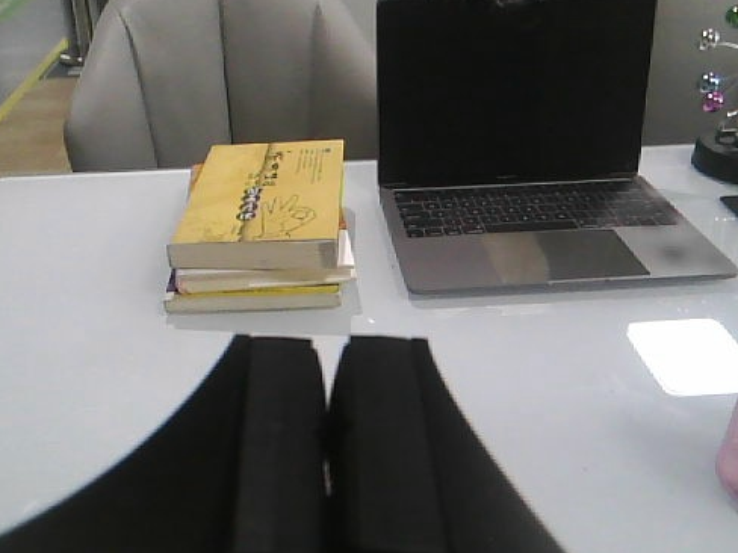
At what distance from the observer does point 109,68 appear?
1022mm

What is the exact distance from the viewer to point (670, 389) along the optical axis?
1.891 ft

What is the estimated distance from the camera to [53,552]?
65 mm

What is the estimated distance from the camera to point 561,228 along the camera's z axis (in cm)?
75.7

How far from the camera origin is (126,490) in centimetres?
7.7

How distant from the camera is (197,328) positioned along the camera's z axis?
2.051 ft

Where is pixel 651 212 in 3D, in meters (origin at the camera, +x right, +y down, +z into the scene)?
(0.292, -0.068, 0.790)

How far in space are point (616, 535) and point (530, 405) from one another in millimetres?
112

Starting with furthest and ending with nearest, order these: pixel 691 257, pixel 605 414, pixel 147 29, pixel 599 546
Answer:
pixel 147 29 > pixel 691 257 > pixel 605 414 > pixel 599 546

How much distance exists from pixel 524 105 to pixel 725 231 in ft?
0.788

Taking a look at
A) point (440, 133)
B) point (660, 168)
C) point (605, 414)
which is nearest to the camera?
point (605, 414)

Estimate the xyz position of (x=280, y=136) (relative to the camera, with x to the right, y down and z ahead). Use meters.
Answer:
(-0.141, -0.224, 1.168)

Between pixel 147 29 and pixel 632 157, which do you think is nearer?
pixel 632 157

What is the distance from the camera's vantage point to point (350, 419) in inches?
3.70

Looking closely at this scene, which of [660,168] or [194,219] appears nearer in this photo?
[194,219]

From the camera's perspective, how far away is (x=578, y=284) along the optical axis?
68.4 cm

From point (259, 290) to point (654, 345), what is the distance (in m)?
0.328

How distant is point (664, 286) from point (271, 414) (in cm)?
65.6

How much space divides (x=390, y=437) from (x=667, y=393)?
533 millimetres

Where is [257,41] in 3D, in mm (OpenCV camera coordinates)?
(-170, -360, 1109)

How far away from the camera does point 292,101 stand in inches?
44.88

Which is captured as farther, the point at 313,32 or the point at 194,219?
the point at 313,32
